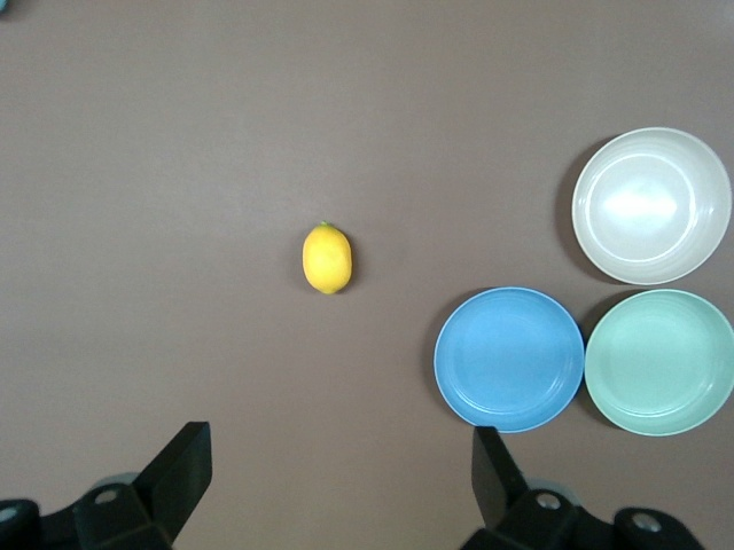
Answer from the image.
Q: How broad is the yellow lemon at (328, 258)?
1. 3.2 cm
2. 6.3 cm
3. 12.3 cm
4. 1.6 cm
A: 2
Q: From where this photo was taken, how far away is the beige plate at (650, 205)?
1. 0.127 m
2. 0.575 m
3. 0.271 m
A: 2
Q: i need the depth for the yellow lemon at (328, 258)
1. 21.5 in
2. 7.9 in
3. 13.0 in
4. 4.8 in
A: 1
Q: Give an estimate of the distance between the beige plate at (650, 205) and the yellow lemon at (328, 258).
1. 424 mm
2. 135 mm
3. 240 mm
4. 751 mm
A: 1
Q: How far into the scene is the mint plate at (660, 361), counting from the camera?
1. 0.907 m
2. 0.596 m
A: 2
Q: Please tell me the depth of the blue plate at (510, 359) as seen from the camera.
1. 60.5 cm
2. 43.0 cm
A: 1
